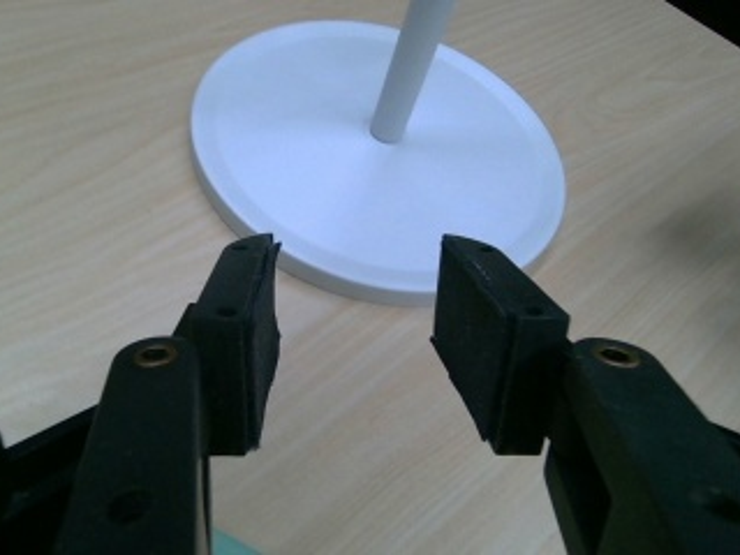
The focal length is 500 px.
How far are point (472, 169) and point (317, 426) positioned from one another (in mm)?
165

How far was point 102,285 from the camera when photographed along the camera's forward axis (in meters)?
0.199

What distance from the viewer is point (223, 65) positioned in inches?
10.81

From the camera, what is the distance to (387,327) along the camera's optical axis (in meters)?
0.224

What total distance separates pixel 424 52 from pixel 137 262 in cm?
16.1

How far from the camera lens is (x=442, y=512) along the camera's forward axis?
0.187 metres

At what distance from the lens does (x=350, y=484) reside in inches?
7.21

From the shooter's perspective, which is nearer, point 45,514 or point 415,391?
point 45,514

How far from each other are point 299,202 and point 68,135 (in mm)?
123

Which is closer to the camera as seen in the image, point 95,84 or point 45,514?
point 45,514

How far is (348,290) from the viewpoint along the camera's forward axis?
223 millimetres

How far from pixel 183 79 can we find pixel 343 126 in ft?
0.319

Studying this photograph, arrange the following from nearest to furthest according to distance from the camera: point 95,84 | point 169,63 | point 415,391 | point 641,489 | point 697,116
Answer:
point 641,489
point 415,391
point 95,84
point 169,63
point 697,116

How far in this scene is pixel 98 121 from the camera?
24.6 centimetres

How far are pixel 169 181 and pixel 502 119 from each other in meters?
0.199

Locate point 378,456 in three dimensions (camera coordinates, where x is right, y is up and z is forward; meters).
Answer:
(0.003, -0.068, 0.191)

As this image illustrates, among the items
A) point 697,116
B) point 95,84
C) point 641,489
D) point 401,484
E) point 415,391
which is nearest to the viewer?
point 641,489

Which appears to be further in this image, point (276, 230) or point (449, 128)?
point (449, 128)

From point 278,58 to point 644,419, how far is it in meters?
0.283

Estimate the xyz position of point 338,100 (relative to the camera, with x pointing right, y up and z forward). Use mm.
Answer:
(-18, 101, 283)

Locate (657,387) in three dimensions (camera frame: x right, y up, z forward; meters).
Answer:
(0.038, -0.015, 0.071)

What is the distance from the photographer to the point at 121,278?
20.3 cm

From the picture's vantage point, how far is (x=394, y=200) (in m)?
0.253
